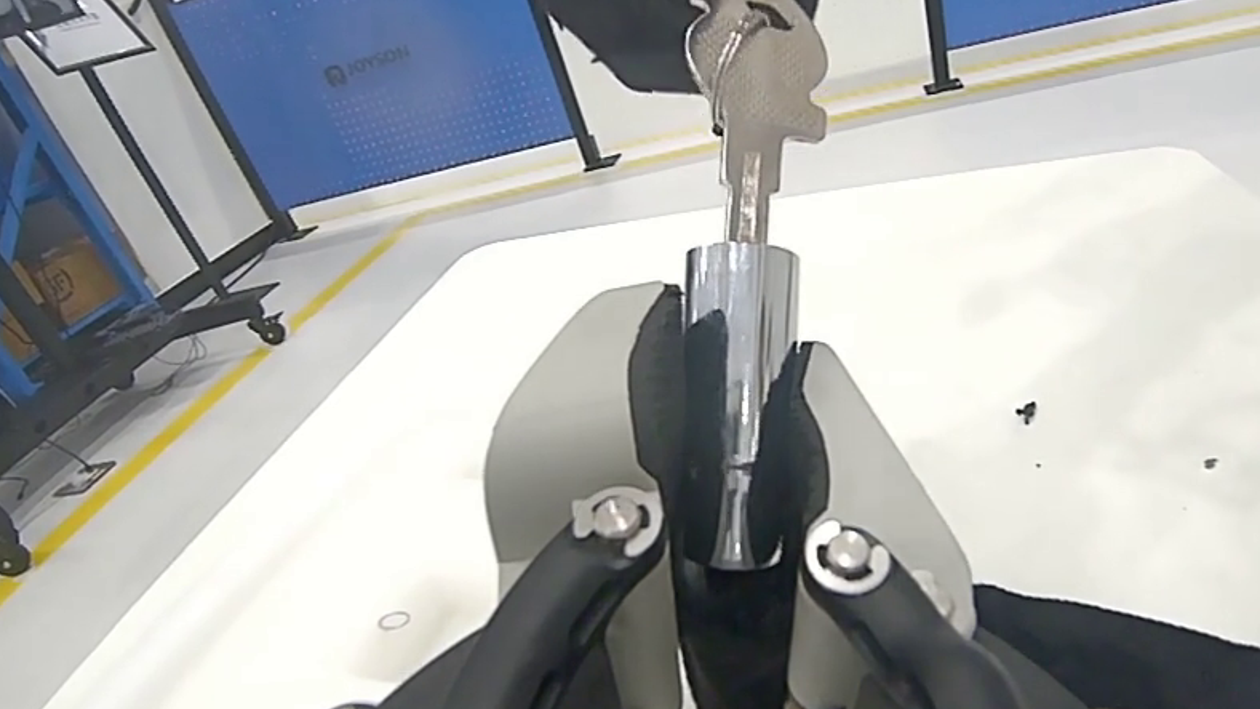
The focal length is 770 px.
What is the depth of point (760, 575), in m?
0.110
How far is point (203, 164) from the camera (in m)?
3.202
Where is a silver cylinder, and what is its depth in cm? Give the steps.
Pixel: (741, 284)
Edge pixels: (728, 568), (743, 242)
Apparent size = √((743 - 728)² + (568 - 242)²) = 326 px
Actual size ≈ 4.8 cm
Distance = focal length × actual size / apparent size = 770 × 4.8 / 326 = 11.3 cm
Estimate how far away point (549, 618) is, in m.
0.077
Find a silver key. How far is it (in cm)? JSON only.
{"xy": [755, 48], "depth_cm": 12.9}
